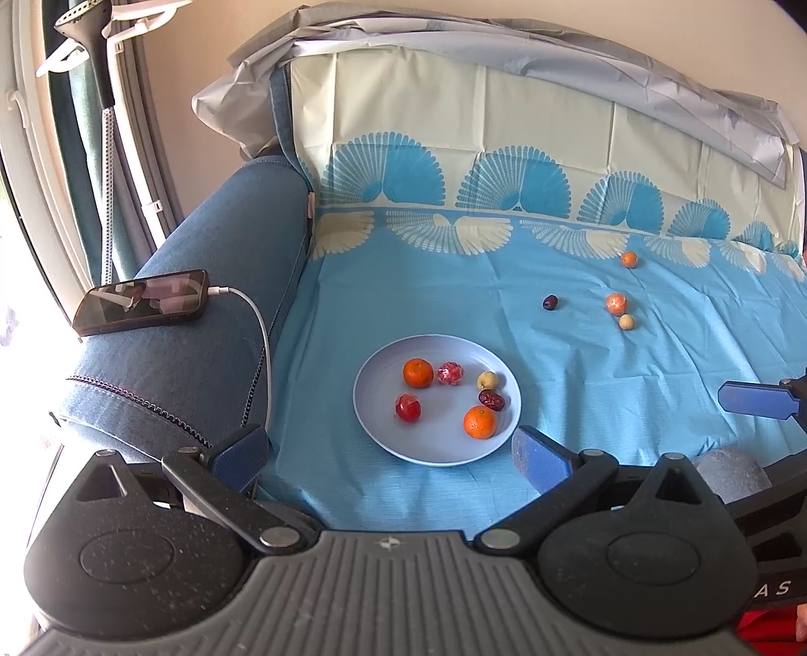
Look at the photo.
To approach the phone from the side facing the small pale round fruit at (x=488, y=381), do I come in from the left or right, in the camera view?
right

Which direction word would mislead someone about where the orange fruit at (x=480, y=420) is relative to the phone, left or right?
left

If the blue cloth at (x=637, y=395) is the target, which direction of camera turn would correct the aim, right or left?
right

